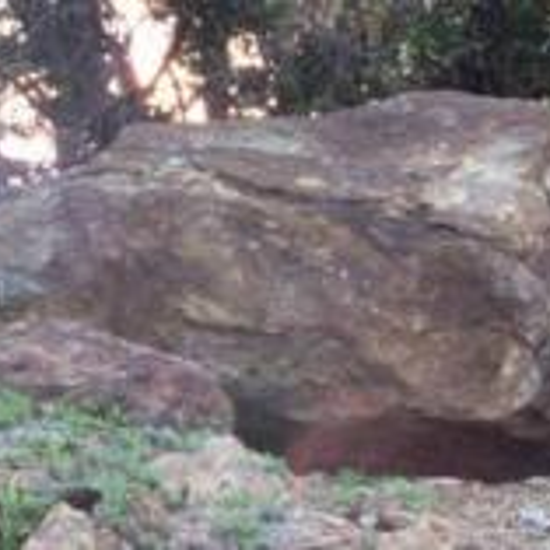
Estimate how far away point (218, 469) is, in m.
6.473
